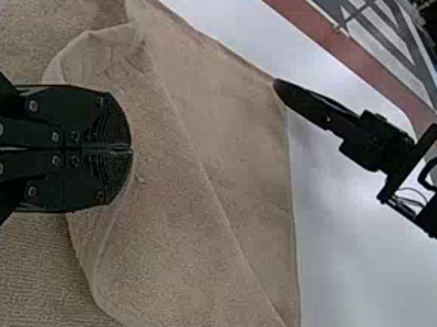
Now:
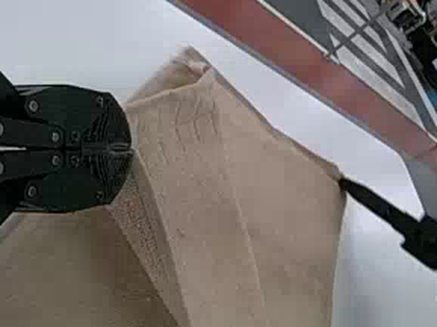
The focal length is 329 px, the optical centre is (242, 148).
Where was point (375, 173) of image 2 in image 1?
hidden
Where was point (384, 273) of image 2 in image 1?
[386, 217]
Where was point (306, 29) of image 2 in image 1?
[316, 0]
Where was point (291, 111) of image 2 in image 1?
[301, 58]
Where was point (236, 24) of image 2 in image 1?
out of view
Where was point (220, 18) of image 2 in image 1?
out of view
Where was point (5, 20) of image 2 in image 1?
out of view
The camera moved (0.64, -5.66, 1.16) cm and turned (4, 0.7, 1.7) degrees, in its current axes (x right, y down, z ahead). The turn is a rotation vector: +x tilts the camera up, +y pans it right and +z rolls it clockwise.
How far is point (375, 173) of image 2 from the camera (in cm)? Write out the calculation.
In image 1: hidden, so can't triangulate
Estimated depth ≈ 70.3 cm
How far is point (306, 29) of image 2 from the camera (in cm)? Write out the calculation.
In image 1: (316, 0)
Lens distortion: small
With the camera's turn undone = (316, 0) rotated by (-4, -0.7, -1.7) degrees = (306, 25)
Shift in y = 25 − 29 = -4 px, too small to triangulate
Estimated depth ≈ 362.6 cm
